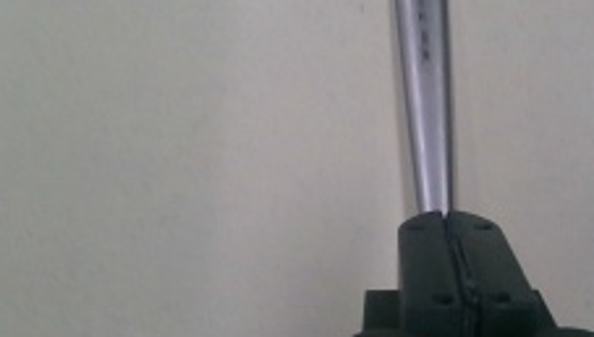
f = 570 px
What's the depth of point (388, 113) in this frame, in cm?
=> 14.7 centimeters
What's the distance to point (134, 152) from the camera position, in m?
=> 0.153 meters
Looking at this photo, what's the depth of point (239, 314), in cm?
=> 14.1 centimeters
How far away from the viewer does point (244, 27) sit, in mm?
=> 157 millimeters
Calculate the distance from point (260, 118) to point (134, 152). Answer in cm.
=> 3.3 centimeters
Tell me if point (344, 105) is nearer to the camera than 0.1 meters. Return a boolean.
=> false
